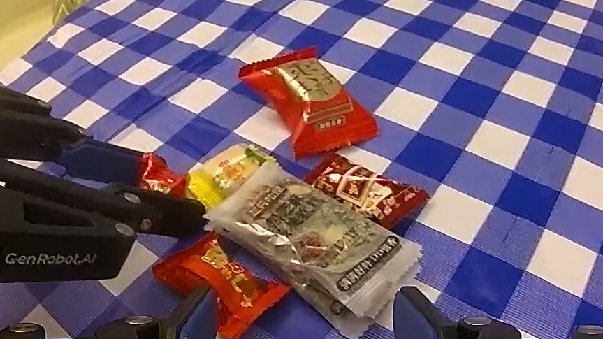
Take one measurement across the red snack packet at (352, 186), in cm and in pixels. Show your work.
True size: about 4.9 cm
Endpoints: (313, 171), (414, 212)
Size in pixels = sqrt((414 - 313)^2 + (212 - 171)^2) = 109 px
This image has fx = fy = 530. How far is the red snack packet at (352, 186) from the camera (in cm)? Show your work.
Depth = focal length * true size / size in pixels = 530 * 4.9 / 109 = 23.8 cm
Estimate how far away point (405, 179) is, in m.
0.249
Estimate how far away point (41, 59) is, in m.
0.365
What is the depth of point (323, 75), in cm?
26.7
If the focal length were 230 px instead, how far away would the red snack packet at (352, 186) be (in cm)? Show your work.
Depth = focal length * true size / size in pixels = 230 * 4.9 / 109 = 10.3 cm
